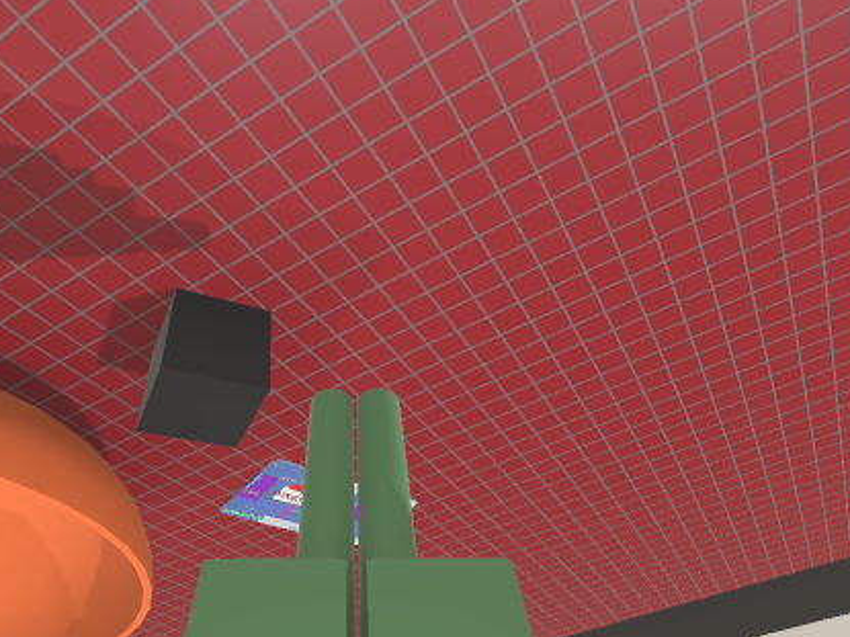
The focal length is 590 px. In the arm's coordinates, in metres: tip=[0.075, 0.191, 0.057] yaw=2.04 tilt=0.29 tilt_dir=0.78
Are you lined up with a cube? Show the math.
Cube: pixel (207, 371)
Where the gripper would land: (331, 204)
Error right in the picture ~ -0.040 m
Error up in the picture ~ -0.036 m
Picture right, in the arm's axes = (cos(yaw), sin(yaw)) = (cos(2.04), sin(2.04)) = (-0.452, 0.892)
Picture up, in the arm's axes = (-sin(yaw), cos(yaw)) = (-0.892, -0.452)
Move = error right * picture right + error up * picture up = -0.040 * (-0.452, 0.892) + (-0.036) * (-0.892, -0.452) = (0.050, -0.019) m
Target = tip + move = (0.075, 0.191) + (0.050, -0.019) = (0.125, 0.172) m
Length of the move = sqrt(0.050**2 + (-0.019)**2) = 0.053 m
Lined up (within 0.02 m)? 0.053 >= 0.02, so no
